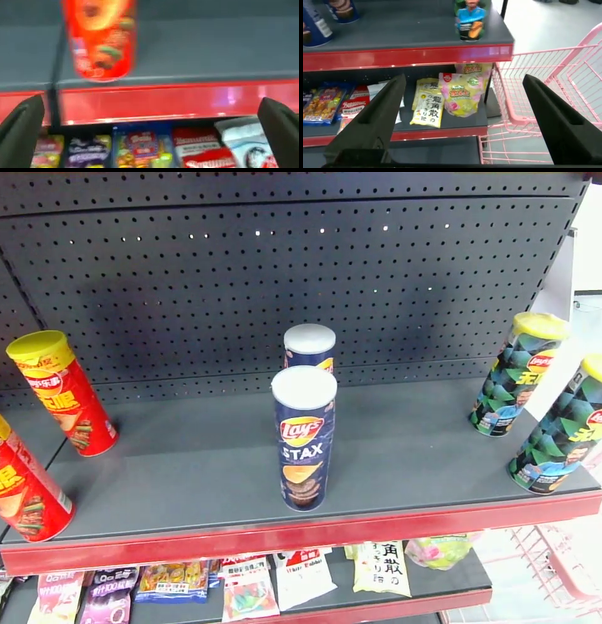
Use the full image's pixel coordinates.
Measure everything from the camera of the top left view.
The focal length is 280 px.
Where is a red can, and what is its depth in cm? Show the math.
Location: (98, 20)
Edges: (66, 21), (134, 21)
Apparent size = 134 - 66 = 68 px
Physical size ≈ 6.4 cm
Depth = focal length × physical size / apparent size = 280 × 6.4 / 68 = 26.4 cm
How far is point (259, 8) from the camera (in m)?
0.42
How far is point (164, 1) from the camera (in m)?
0.45
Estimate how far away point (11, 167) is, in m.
0.09
